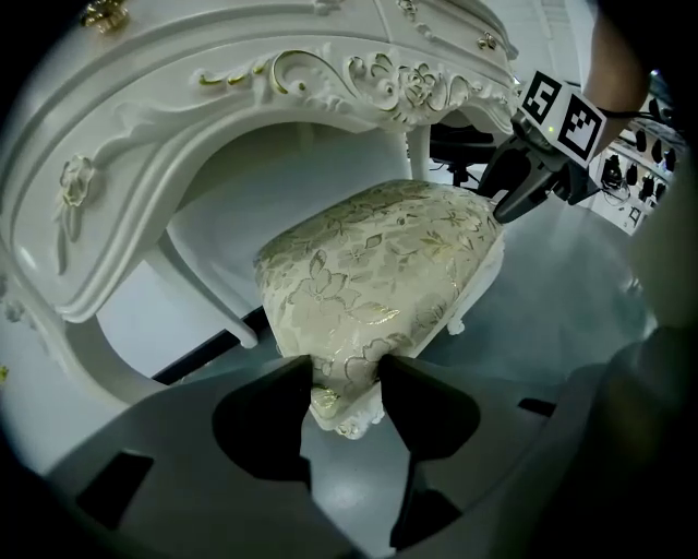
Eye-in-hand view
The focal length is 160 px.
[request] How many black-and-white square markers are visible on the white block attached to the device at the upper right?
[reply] Two black-and-white square markers are visible on the white block.
[request] Let me know the depth of the stool at pixel [371, 262].
[reply] 124 millimeters.
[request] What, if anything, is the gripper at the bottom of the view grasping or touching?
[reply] The gripper's black jaws are positioned on either side of the near end of a cushioned seat with a floral pattern.
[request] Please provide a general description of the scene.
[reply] The scene shows an ornate white piece of furniture with carved floral decoration and gold accents, with an upholstered seat placed by its arched opening. Black gripper jaws are at the bottom of the view, and a second dark device bearing a marked white block is near the far end of the seat. An arm is partly visible at the upper right, and various dark items appear against a pale background beyond it.
